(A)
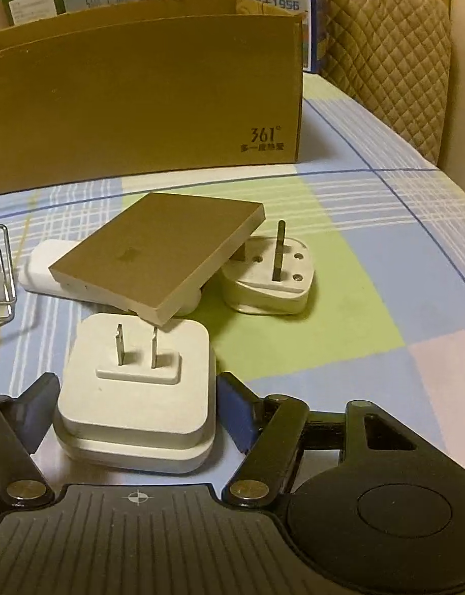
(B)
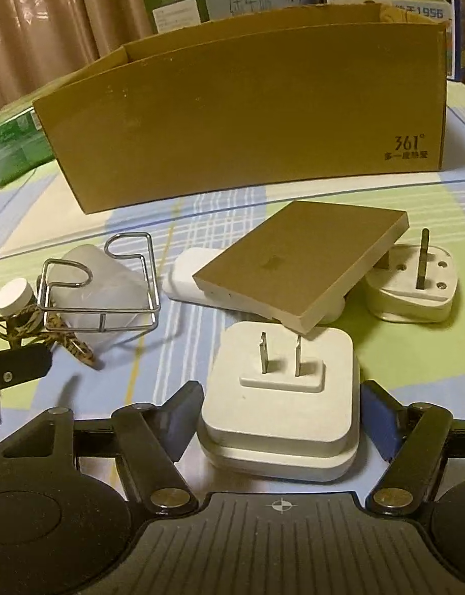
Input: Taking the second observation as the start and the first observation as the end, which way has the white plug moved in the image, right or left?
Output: left
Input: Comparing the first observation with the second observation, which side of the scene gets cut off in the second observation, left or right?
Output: right
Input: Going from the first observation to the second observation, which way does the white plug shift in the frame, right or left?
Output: right
